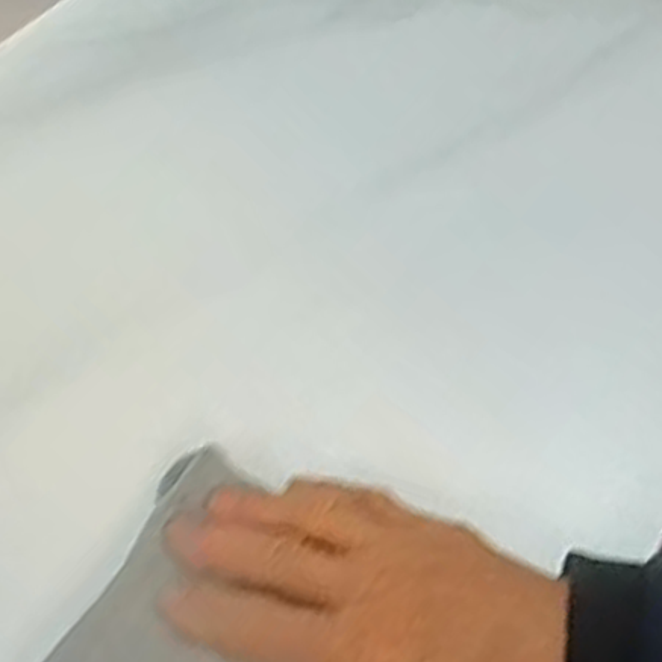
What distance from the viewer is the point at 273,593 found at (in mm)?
395

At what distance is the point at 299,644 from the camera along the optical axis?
14.96 inches

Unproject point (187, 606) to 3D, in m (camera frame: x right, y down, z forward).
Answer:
(-0.051, 0.098, 0.402)

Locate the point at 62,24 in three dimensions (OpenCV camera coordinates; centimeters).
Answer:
(-16.7, -19.1, 65.1)

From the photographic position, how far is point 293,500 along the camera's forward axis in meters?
0.415

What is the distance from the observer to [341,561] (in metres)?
0.392

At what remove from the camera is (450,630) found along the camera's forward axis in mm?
357

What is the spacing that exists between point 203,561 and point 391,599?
8.0cm

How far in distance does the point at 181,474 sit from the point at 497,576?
0.139 metres

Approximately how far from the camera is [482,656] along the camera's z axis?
1.145 feet

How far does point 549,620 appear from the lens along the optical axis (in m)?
0.351

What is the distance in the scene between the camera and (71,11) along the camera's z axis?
660 mm

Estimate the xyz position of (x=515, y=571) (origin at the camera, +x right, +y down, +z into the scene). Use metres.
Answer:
(0.067, 0.085, 0.387)

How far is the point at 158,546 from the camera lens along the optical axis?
1.392 ft
